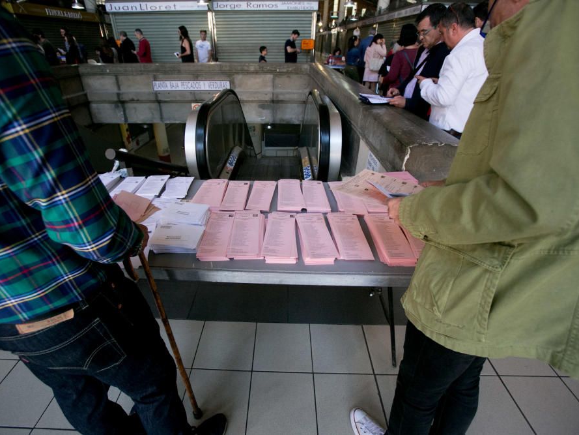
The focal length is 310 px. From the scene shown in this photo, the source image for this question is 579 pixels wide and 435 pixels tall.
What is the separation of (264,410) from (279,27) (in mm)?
11570

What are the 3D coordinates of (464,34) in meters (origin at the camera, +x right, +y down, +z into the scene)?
(1.33, -1.39, 2.38)

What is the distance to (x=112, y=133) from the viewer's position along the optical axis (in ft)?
36.7

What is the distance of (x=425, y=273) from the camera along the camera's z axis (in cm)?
98

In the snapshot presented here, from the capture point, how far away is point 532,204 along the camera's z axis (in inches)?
24.7

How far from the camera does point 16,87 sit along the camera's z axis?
627mm

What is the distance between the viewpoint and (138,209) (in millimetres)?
1373

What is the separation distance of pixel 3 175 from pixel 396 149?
1.98m

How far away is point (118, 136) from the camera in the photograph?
37.7 ft

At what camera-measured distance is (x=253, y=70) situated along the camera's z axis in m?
7.67

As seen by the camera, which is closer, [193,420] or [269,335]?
[193,420]

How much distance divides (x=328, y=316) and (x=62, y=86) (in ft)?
26.6

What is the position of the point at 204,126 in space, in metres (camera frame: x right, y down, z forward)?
(-0.94, -1.00, 3.37)

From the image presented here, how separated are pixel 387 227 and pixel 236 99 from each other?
464 cm

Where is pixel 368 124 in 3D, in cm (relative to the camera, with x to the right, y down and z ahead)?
(68, -79, 267)

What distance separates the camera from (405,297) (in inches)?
42.4

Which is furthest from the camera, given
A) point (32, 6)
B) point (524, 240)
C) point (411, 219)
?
point (32, 6)

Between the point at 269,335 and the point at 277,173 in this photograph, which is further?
the point at 277,173

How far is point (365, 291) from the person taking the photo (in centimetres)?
281

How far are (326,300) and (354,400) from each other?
0.87m

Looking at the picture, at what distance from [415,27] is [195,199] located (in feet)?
11.2

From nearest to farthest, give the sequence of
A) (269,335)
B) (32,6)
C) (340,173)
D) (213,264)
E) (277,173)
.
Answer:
(213,264) < (269,335) < (340,173) < (277,173) < (32,6)

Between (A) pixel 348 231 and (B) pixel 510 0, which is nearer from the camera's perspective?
(B) pixel 510 0
